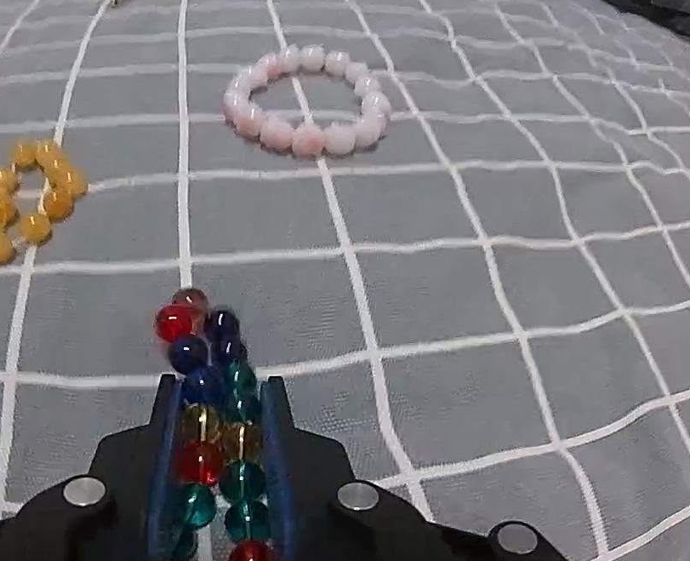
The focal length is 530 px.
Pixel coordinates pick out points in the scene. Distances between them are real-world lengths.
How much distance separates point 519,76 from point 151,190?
0.666 feet

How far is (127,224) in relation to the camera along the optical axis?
155mm

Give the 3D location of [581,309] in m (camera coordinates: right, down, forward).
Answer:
(0.083, 0.010, 0.169)

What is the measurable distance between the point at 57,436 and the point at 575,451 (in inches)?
5.44

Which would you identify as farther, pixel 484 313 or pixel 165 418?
pixel 484 313

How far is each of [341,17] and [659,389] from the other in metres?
0.243

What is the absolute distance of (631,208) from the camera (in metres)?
0.207

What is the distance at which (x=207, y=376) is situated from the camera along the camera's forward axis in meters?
0.119

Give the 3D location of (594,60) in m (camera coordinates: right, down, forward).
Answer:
(0.166, -0.133, 0.286)

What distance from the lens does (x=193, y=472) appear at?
0.104 m

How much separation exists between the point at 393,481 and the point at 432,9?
28.4 cm

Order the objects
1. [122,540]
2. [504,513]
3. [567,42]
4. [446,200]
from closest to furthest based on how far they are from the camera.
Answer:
1. [122,540]
2. [504,513]
3. [446,200]
4. [567,42]

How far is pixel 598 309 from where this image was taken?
17.1cm

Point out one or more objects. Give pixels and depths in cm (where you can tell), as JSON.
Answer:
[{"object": "grey checked bedspread", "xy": [510, 265], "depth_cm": 17.4}, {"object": "yellow bead bracelet", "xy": [25, 209]}, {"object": "multicolour bead bracelet", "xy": [217, 442]}, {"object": "pink bead bracelet", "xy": [306, 110]}]

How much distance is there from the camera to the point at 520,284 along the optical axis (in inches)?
6.69

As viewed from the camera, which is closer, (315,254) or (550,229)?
(315,254)

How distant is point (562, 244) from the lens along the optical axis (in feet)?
0.616

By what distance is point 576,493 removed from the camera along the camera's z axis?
0.125 meters
